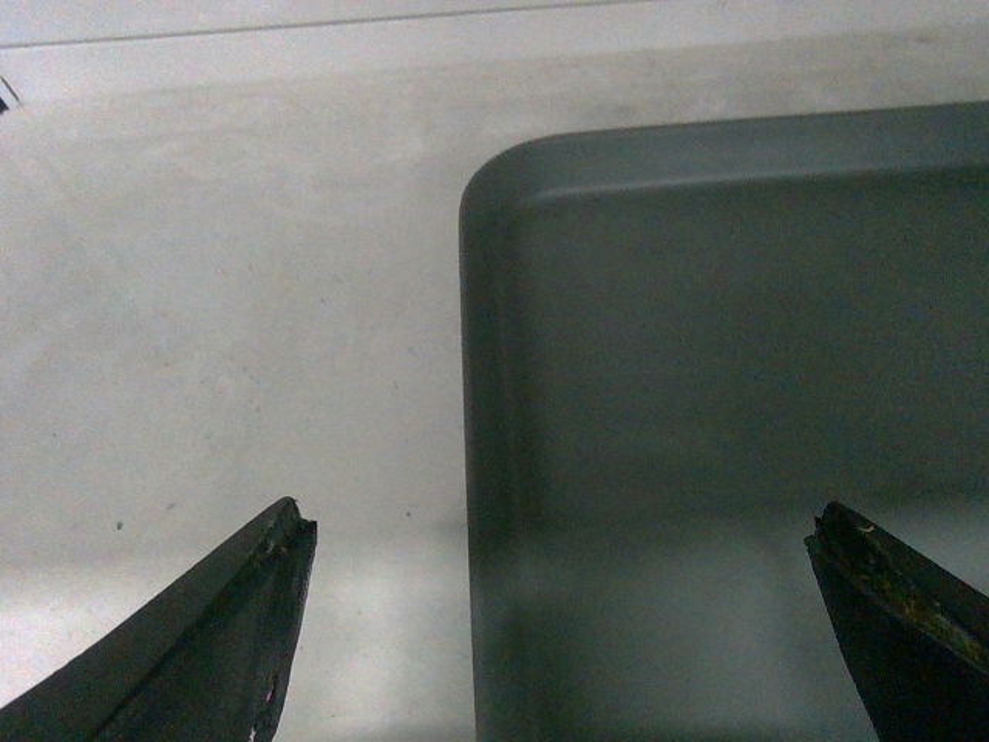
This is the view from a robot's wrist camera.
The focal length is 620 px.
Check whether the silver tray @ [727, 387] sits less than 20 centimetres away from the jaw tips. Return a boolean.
true
